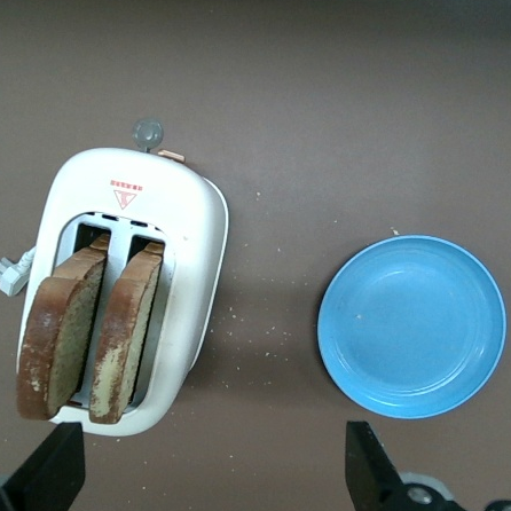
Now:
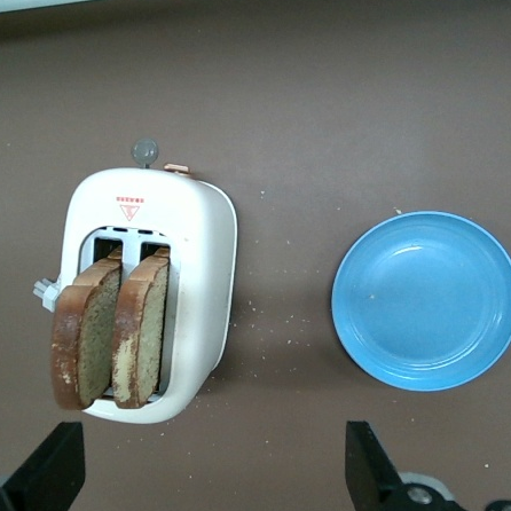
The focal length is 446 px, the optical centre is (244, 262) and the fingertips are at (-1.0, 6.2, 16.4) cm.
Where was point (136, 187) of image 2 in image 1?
[135, 172]
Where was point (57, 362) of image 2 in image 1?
[27, 366]
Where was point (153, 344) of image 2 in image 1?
[135, 351]
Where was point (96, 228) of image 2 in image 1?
[83, 212]
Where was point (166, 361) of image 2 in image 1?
[145, 369]
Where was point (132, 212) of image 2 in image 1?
[127, 200]
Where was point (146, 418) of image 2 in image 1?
[118, 431]
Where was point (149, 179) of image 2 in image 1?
[151, 165]
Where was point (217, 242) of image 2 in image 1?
[213, 243]
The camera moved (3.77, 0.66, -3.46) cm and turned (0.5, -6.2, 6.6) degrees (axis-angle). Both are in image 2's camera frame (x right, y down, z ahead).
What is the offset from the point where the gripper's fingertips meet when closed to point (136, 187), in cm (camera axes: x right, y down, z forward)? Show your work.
In image 1: (135, 172)
Lens distortion: small
Corrected for the turn = (135, 172) rotated by (-0.5, 6.2, -6.6) degrees = (176, 188)
Disparity in x = 176 - 136 = 40 px
Pixels from centre = 176 - 244 = -68 px
Depth = (focal length * move right - pixels from centre * move ahead) / disparity = (446 * 3.77 - (-68) * (-3.46)) / 40 = (1681.42 - 235.28) / 40 = 1446.14 / 40 = 36.2 cm
Right of the camera = (x - centre x) * depth / focal length = (136 - 244) * 36.2 / 446 = -8.8 cm
Down from the camera = (y - centre y) * depth / focal length = (187 - 262) * 36.2 / 446 = -6.1 cm
From the fingertips = (right, down, depth) - fingertips = (-8.8, -6.1, 36.2) - (-1.0, 6.2, 16.4) = (-7.8, -12.3, 19.8) cm
Between the fingers? no
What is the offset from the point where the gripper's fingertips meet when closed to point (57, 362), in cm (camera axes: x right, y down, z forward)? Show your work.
In image 1: (27, 366)
Lens distortion: small
Corrected for the turn = (27, 366) rotated by (-0.5, 6.2, -6.6) degrees = (96, 386)
Disparity in x = 96 - 57 = 39 px
Pixels from centre = 96 - 244 = -148 px
Depth = (focal length * move right - pixels from centre * move ahead) / disparity = (446 * 3.77 - (-148) * (-3.46)) / 39 = (1681.42 - 512.08) / 39 = 1169.34 / 39 = 30.0 cm
Right of the camera = (x - centre x) * depth / focal length = (57 - 244) * 30.0 / 446 = -12.6 cm
Down from the camera = (y - centre y) * depth / focal length = (362 - 262) * 30.0 / 446 = 6.7 cm
From the fingertips = (right, down, depth) - fingertips = (-12.6, 6.7, 30.0) - (-1.0, 6.2, 16.4) = (-11.6, 0.5, 13.6) cm
Between the fingers? no
